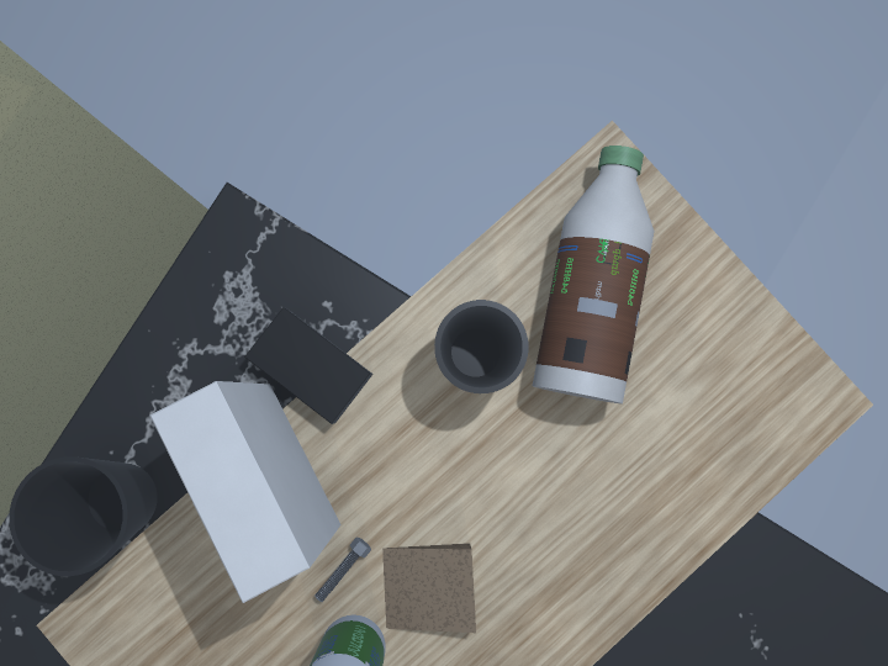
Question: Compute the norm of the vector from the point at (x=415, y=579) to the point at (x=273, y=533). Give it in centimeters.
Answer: 16.7

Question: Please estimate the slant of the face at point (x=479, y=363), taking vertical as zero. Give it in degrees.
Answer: 90

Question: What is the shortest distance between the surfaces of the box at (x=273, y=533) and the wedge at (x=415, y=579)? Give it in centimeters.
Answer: 3.4

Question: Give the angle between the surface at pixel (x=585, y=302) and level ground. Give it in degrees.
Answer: 20

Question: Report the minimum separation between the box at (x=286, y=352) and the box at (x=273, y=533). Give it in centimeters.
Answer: 0.7

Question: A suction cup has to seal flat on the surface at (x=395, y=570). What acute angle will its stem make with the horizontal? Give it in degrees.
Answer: 70

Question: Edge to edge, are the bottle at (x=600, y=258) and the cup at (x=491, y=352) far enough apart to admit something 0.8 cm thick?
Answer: yes

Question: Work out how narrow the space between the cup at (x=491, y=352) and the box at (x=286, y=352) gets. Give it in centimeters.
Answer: 5.0

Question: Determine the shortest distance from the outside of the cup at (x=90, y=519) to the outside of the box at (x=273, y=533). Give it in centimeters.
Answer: 5.5

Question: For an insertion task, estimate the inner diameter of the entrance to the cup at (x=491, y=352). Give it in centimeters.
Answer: 5.2

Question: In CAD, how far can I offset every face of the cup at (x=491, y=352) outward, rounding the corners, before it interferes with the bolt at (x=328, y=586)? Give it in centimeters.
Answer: 13.2

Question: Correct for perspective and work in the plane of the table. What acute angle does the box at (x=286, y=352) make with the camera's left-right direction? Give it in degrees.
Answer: 37

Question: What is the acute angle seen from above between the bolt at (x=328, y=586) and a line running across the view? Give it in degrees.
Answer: 51

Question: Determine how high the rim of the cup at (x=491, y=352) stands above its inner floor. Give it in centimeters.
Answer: 7.6

